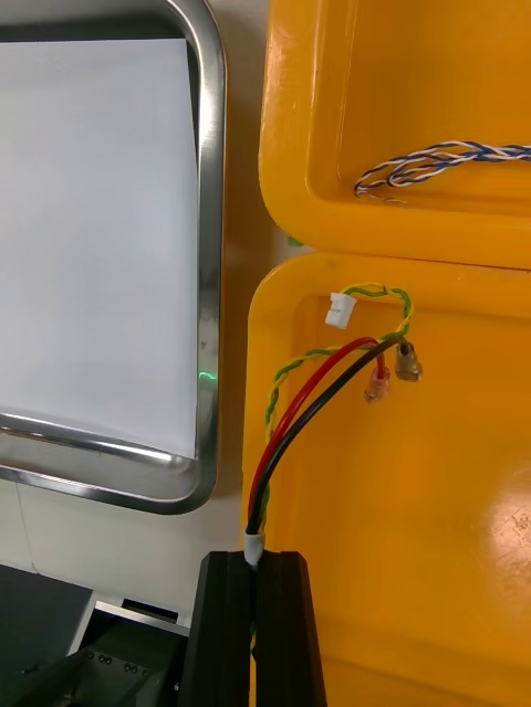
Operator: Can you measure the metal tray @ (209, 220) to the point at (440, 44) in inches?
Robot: 4 inches.
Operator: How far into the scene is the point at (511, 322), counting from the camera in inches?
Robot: 8 inches.
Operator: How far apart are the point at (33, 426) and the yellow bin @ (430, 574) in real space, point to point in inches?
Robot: 10 inches.
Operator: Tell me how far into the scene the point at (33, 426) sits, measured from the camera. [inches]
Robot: 11 inches.
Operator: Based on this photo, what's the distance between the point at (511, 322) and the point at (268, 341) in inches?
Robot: 5 inches.
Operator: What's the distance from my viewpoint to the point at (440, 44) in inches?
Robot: 7 inches.
